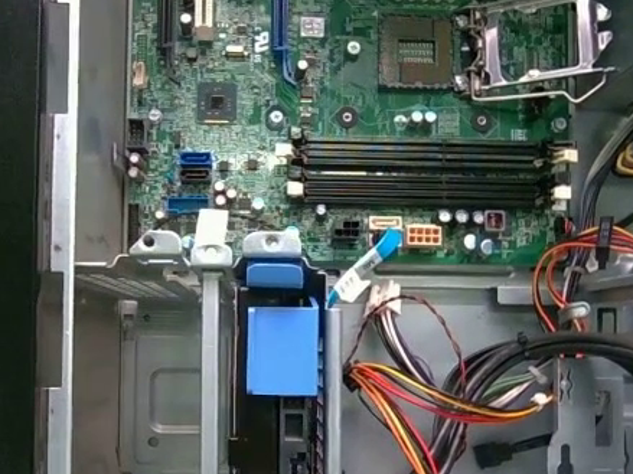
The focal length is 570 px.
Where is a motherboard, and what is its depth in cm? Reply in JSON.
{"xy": [297, 104], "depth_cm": 31.4}
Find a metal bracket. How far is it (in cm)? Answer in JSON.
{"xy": [486, 79], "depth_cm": 31.1}
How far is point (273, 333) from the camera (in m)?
0.168
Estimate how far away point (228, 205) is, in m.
0.310
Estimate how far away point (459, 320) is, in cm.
32.3
